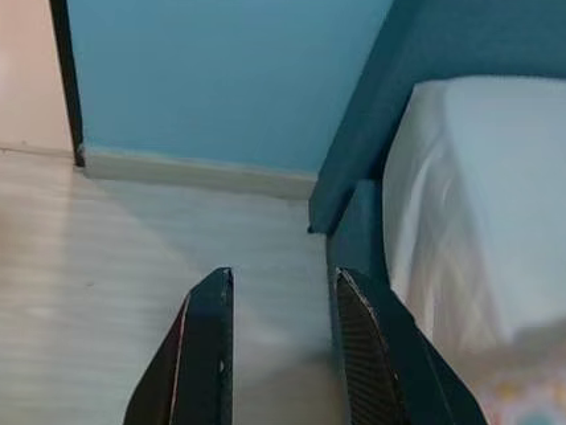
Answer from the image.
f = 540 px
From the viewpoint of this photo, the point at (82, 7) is sixty-eight centimetres away.
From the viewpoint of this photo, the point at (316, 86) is eighty centimetres away.
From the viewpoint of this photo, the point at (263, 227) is ninety-six centimetres away.
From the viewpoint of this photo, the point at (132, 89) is seventy-nine centimetres away.
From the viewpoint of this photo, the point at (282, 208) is one hundred centimetres away.
